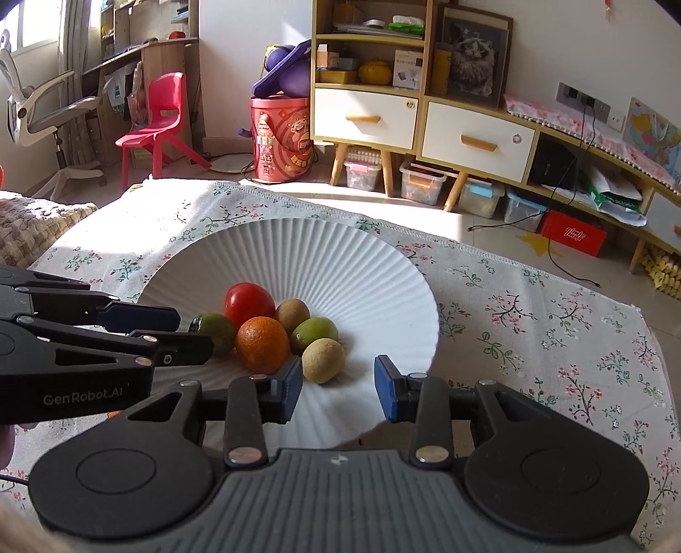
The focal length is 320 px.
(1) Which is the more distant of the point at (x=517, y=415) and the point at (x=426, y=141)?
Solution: The point at (x=426, y=141)
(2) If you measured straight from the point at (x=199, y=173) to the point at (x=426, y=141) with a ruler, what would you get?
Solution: ~100.0 cm
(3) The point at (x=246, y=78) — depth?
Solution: ~124.1 cm
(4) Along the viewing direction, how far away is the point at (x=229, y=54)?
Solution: ~116.9 cm
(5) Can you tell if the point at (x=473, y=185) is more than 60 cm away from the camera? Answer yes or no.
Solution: Yes
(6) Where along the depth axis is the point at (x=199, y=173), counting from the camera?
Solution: ~129.6 cm
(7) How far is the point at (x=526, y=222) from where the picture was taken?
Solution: ~102.0 cm
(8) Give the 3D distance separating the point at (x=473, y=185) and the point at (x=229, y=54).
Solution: ~129.0 cm
